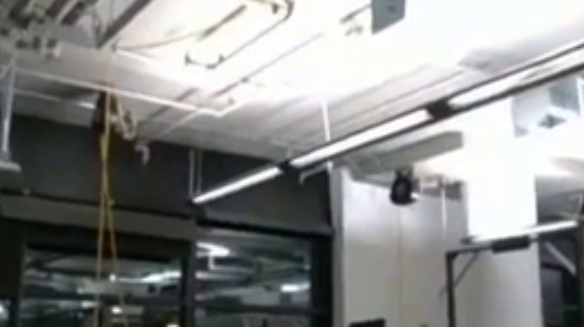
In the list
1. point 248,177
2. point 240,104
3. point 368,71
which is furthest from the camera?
point 248,177

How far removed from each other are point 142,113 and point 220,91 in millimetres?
701

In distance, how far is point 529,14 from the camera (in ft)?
12.130

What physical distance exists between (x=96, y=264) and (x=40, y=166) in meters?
0.778

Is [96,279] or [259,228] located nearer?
[96,279]

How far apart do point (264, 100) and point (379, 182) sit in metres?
1.326

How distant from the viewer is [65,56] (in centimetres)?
424.9

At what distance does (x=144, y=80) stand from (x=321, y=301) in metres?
2.207

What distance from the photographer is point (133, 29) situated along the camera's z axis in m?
4.054

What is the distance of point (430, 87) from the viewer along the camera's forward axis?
14.924 feet

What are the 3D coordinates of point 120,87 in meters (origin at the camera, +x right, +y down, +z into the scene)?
(-1.090, -0.482, 4.524)

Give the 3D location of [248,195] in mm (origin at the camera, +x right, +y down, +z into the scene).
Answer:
(-337, 244, 5438)

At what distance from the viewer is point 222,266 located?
17.352 feet

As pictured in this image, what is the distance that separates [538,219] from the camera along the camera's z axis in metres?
5.532

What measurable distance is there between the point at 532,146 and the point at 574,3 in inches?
64.81

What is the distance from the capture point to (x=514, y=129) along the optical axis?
4728 mm

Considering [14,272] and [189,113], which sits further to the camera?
[189,113]

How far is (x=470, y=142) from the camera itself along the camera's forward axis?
522.6 cm

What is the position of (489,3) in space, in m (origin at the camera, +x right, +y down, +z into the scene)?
(0.865, -0.705, 3.423)

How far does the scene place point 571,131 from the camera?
4.754 m

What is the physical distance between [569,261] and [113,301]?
3.185 metres

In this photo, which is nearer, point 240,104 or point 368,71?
point 368,71

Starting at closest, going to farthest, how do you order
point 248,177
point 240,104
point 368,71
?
point 368,71
point 240,104
point 248,177
